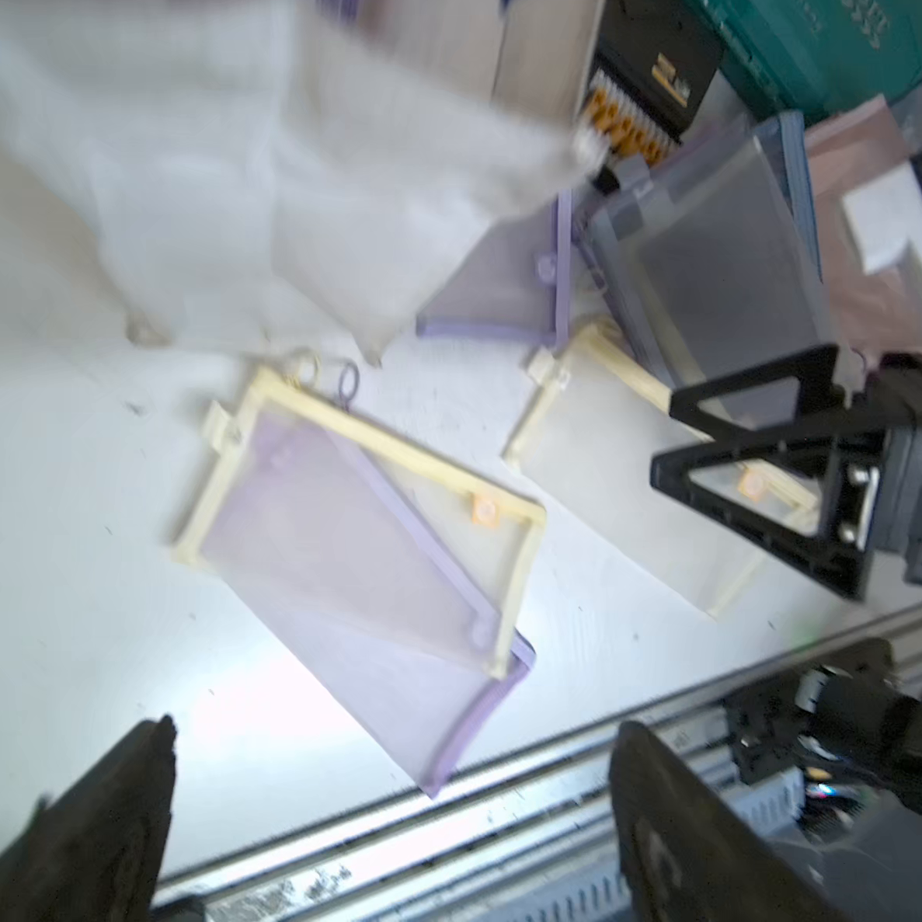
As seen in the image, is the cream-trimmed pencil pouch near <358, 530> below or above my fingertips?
above
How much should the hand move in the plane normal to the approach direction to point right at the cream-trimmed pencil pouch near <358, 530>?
left by 22 millimetres / down by 111 millimetres
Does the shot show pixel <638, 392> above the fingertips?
yes
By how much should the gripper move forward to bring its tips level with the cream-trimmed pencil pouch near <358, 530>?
226 millimetres
